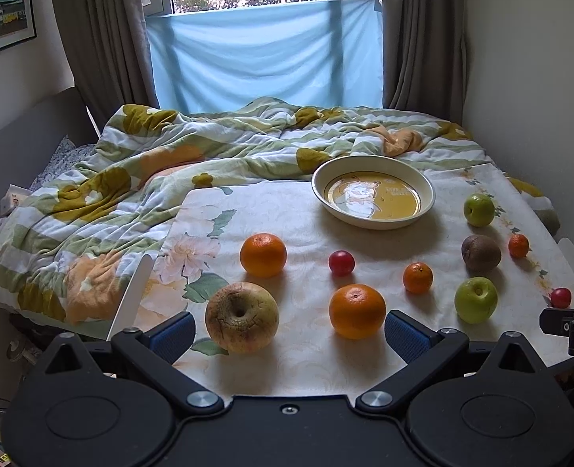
The distance between the lens and the large orange @ <357, 311> is 268 mm.
Between the cream bowl @ <373, 196> and the rumpled flowered quilt @ <104, 192>, the more distant from the lens is the rumpled flowered quilt.
Judging by eye, the wrinkled yellow apple @ <241, 318> is 264 mm from the camera.
Of the spot at pixel <467, 301> and the spot at pixel <391, 89>, the one sitting further away is the spot at pixel <391, 89>.
The distance separating the large orange @ <357, 311> and the cream bowl @ <373, 196> is roughly 254 mm.
Of the spot at pixel <504, 130> and the spot at pixel <458, 185>, nearest the camera position is the spot at pixel <458, 185>.
Straight-line distance, the rumpled flowered quilt @ <104, 192> to the wrinkled yellow apple @ <241, 318>: 918 mm.
From the lens, the spot at pixel <520, 131> is about 868 mm away.
